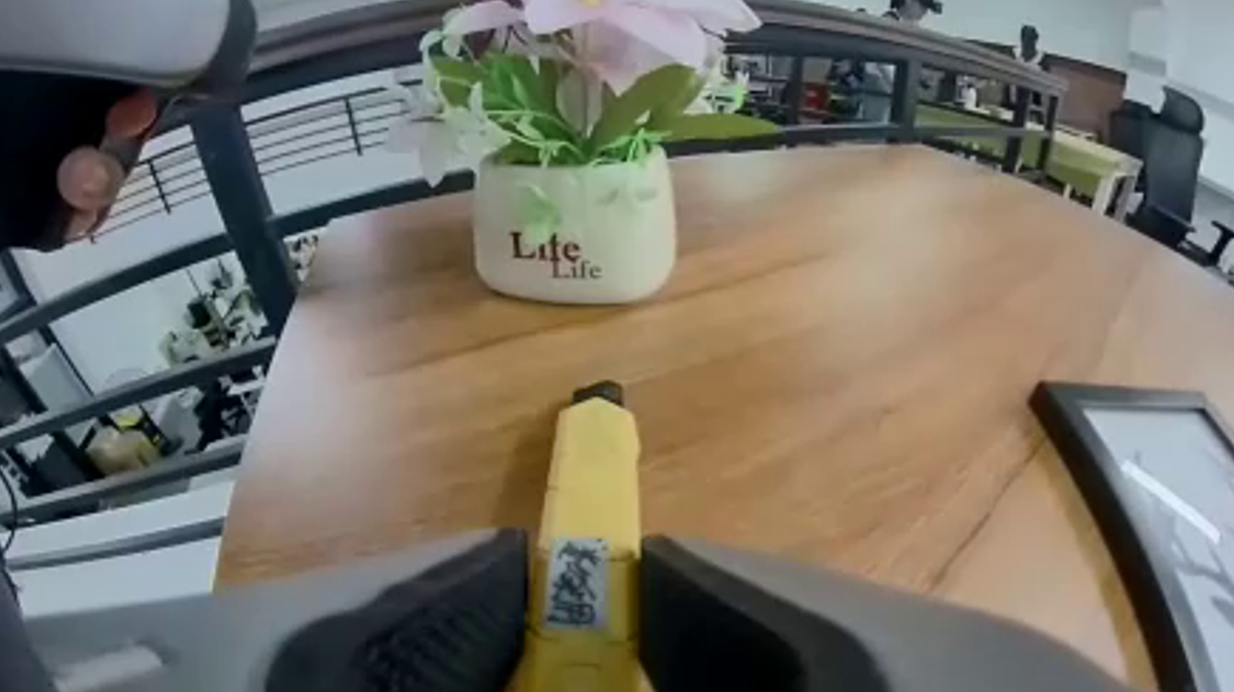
Prompt: Need the flower pot's length. A rough figure will do.
Response: 12 centimeters

Prompt: I need the width of the flower pot. A rough figure will do.
Response: 7 centimeters

